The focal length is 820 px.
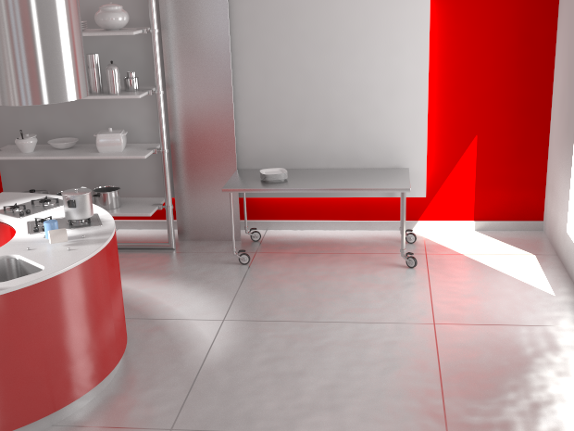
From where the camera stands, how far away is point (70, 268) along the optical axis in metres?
4.50

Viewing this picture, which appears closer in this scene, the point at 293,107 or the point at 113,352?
the point at 113,352

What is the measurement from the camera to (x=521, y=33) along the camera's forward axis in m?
7.21

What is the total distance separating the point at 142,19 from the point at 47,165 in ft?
5.43

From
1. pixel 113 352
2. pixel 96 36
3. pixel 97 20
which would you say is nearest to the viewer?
pixel 113 352

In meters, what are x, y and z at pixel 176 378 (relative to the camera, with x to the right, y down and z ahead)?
(-0.69, 1.01, 5.05)

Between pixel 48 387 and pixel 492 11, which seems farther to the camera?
pixel 492 11

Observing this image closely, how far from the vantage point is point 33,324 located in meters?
4.32

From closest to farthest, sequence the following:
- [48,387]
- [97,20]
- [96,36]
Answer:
[48,387] → [97,20] → [96,36]

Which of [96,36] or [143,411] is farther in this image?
[96,36]

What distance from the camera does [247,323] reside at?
5.84m

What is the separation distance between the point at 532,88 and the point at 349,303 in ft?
9.01

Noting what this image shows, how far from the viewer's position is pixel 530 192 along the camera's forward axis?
24.9ft

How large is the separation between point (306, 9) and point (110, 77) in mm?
1754

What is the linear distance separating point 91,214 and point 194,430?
161 cm

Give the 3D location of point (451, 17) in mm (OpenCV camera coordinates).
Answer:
(1431, -1721, 7244)

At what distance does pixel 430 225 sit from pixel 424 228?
0.07 meters

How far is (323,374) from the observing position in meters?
5.03

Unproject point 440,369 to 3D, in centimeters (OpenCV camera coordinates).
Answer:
(95, 95, 505)

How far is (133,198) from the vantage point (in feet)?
25.1

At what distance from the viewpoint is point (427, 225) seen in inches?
306

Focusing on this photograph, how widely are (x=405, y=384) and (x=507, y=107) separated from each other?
3.44 meters

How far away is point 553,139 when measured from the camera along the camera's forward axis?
7.26 metres
